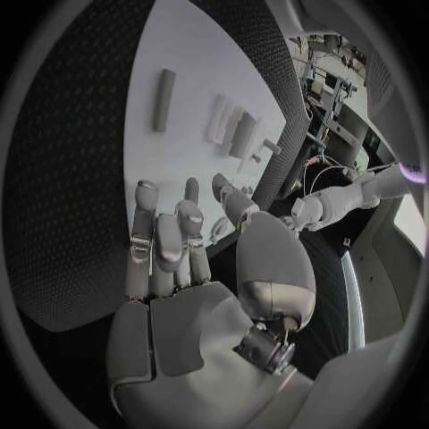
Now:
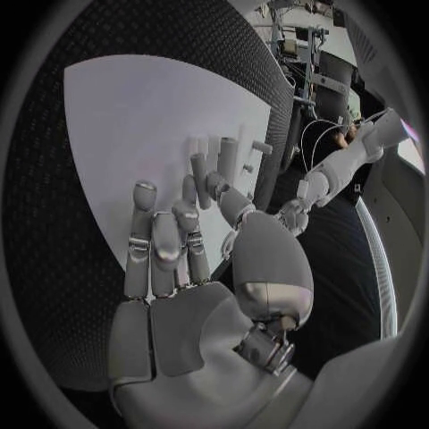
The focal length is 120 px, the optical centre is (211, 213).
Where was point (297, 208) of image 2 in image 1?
[289, 224]
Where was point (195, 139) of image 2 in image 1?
[224, 99]
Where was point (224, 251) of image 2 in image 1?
[214, 234]
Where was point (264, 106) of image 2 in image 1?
[280, 116]
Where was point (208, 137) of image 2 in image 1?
[233, 106]
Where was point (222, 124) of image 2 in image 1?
[246, 105]
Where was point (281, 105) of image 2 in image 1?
[295, 127]
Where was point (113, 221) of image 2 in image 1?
[139, 115]
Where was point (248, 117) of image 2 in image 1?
[266, 115]
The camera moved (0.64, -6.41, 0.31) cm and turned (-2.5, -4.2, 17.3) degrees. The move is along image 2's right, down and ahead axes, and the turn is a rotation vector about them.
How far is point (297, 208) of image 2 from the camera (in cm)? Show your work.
In image 1: (289, 224)
Lens distortion: too large to triangulate
Estimated depth ≈ 37.1 cm
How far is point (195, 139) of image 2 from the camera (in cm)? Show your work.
In image 1: (224, 99)
Lens distortion: too large to triangulate
Estimated depth ≈ 12.5 cm
